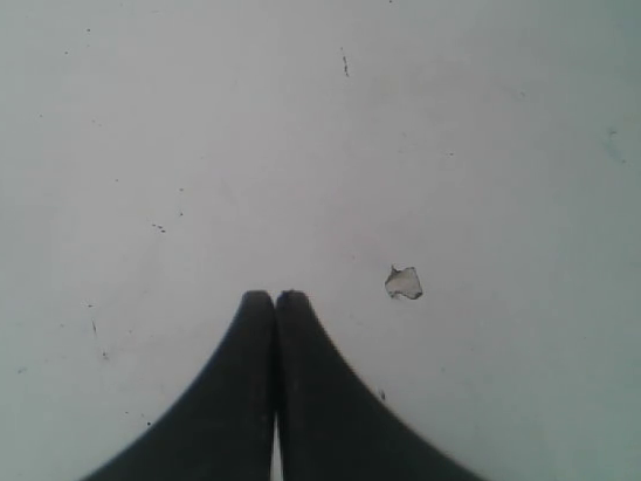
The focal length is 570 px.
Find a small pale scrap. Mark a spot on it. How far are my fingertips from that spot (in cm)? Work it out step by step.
Where the fingertips would meet: pixel (273, 333), depth ≈ 12.0 cm
Small pale scrap: pixel (405, 282), depth ≈ 30.8 cm
Forward = object depth − fingertip depth = 30.8 − 12.0 = 18.8 cm
Right of the fingertips ≈ 7.3 cm
Down from the fingertips ≈ 2.3 cm
Total distance = √(forward² + right² + down²) = √(18.8² + 7.3² + 2.3²) = 20.3 cm
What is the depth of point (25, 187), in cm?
32.0
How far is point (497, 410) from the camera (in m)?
0.26
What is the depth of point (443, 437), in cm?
25.1
